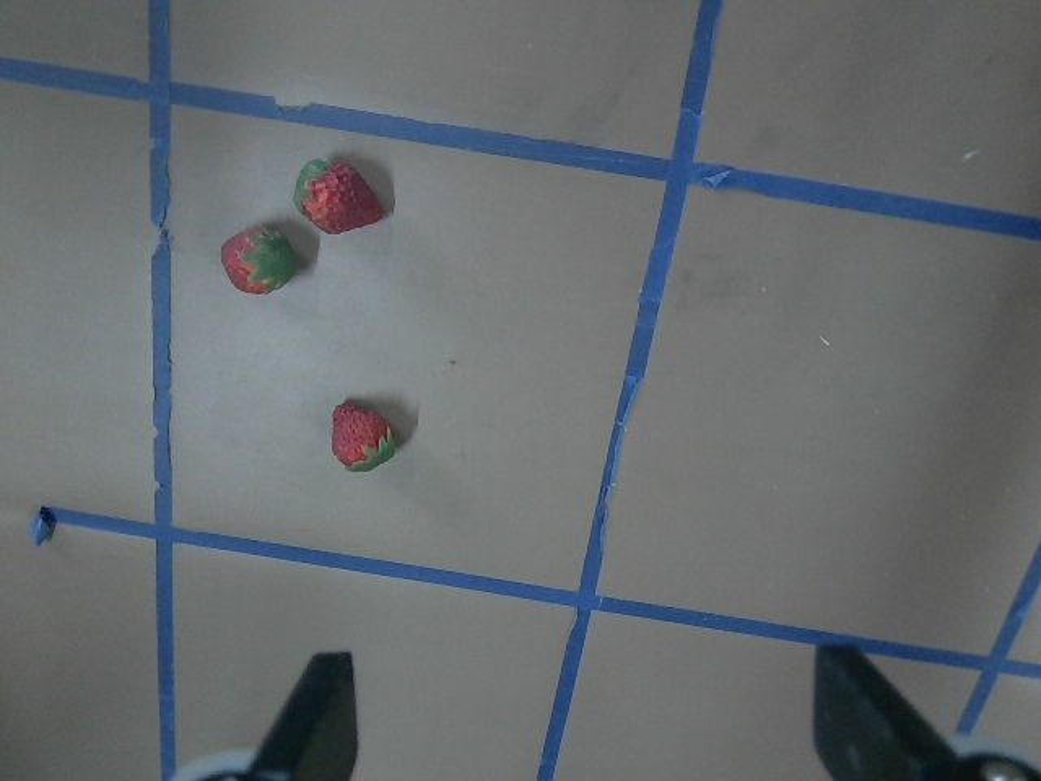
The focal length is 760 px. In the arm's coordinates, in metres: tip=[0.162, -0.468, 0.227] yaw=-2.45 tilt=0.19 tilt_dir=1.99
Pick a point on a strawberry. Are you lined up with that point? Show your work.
Strawberry: at (334, 196)
Going straight down, the gripper lands at: (573, 377)
Gap right in the image ≈ -0.105 m
Gap up in the image ≈ 0.092 m
Image right, in the arm's axes = (cos(yaw), sin(yaw)) = (cos(-2.45), sin(-2.45)) = (-0.770, -0.638)
Image up, in the arm's axes = (-sin(yaw), cos(yaw)) = (0.638, -0.770)
Move = gap right * image right + gap up * image up = -0.105 * (-0.770, -0.638) + 0.092 * (0.638, -0.770) = (0.140, -0.004) m
New position = tip + move = (0.162, -0.468) + (0.140, -0.004) = (0.302, -0.472) m
Length of the move = sqrt(0.140^2 + (-0.004)^2) = 0.140 m
Lined up (within 0.02 m)? 0.140 >= 0.02, so no
